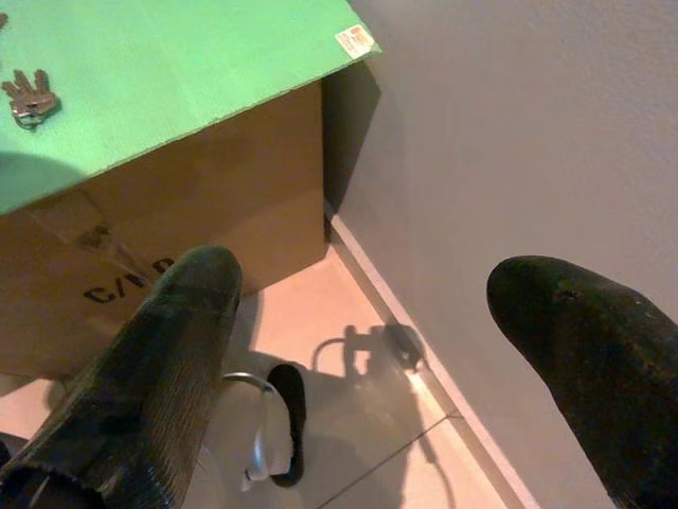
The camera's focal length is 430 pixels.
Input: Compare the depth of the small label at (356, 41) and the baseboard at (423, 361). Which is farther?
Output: baseboard
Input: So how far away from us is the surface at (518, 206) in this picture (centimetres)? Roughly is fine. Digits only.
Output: 34
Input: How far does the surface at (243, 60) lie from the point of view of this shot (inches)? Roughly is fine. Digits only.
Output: 13
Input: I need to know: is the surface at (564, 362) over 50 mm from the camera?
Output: Yes.
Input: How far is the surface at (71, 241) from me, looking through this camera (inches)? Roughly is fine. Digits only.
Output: 16
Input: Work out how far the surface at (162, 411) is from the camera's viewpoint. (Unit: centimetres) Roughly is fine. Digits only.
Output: 6
